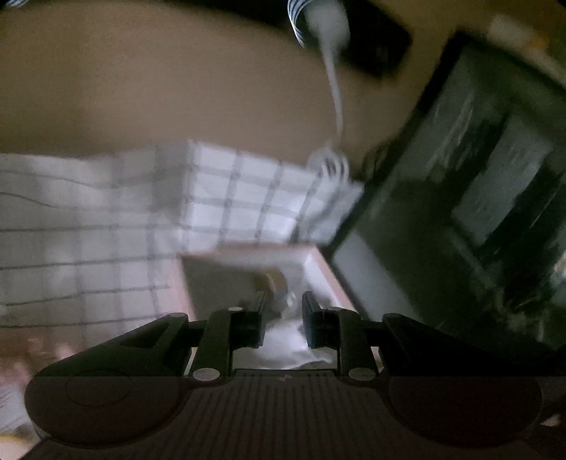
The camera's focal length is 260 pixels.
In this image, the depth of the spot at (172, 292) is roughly 29 cm.
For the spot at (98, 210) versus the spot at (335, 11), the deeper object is the spot at (98, 210).
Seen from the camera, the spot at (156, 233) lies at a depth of 29 cm.
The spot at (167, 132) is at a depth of 25 cm.
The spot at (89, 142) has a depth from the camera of 20 cm.
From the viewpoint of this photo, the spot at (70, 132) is 18 cm away.
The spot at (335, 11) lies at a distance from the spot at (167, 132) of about 20 cm.
